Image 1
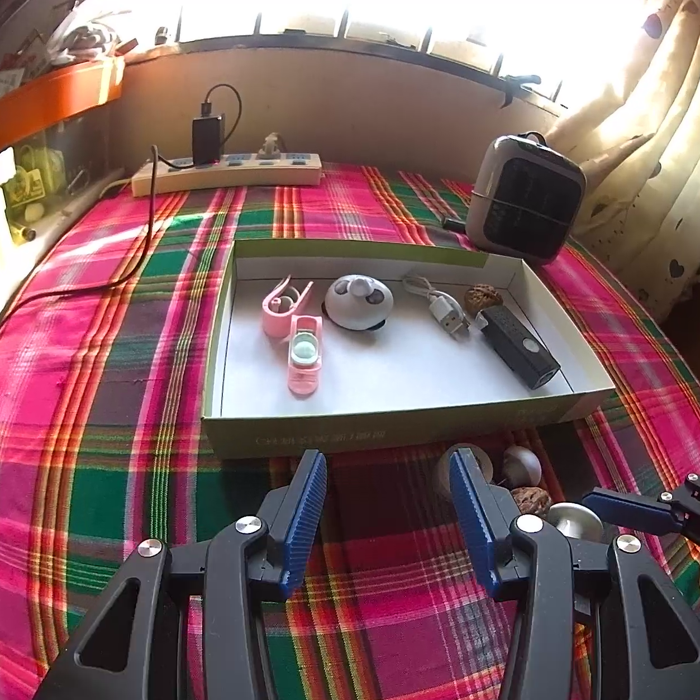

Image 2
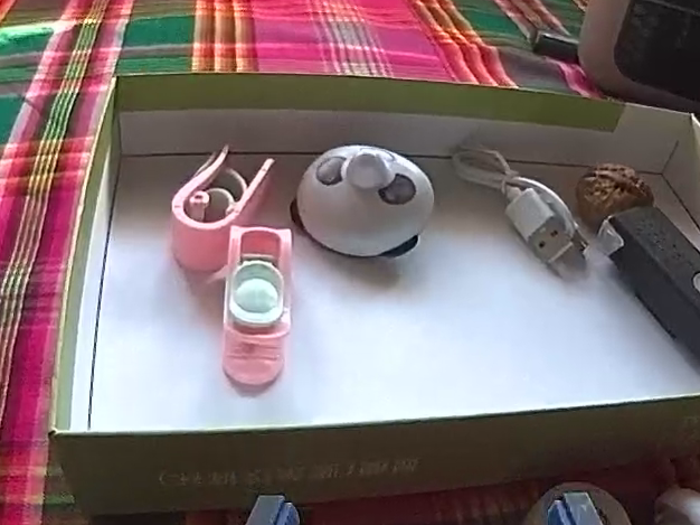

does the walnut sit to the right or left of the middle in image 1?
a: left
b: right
b: right
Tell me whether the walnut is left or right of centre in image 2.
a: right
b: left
a: right
